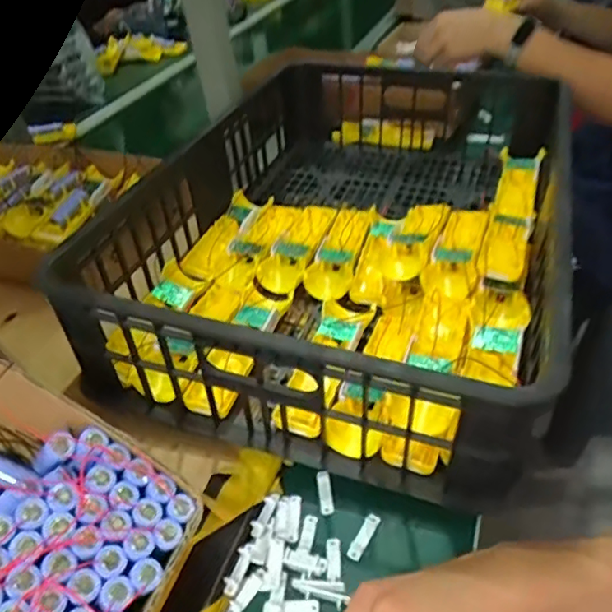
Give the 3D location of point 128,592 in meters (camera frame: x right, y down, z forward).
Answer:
(-0.102, 0.164, 0.316)

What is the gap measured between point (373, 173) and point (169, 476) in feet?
1.826

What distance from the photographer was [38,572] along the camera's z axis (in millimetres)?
309

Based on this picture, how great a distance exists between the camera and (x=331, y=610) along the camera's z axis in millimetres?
379

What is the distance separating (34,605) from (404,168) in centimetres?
69.8

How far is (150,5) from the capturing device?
61.44 inches

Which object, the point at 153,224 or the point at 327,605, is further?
the point at 153,224

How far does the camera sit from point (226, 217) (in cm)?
67.6

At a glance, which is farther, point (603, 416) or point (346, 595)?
point (603, 416)

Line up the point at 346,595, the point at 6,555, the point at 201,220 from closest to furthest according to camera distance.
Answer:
the point at 6,555, the point at 346,595, the point at 201,220

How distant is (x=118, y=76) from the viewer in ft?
4.935

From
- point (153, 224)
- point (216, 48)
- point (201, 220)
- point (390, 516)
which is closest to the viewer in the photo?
point (390, 516)

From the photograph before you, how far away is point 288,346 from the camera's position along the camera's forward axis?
36.3 centimetres

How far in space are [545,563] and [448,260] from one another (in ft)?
0.984

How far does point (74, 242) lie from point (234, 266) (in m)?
0.195

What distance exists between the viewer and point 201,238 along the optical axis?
65.8cm

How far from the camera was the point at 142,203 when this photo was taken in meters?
0.556

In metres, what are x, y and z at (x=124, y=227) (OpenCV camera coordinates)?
(-0.176, -0.076, 0.536)

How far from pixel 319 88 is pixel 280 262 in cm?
35.3

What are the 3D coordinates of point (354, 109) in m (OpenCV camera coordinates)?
(0.074, -0.303, 0.850)

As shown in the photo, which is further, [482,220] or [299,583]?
[482,220]

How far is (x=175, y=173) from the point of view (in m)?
0.590

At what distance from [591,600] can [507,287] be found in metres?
0.288
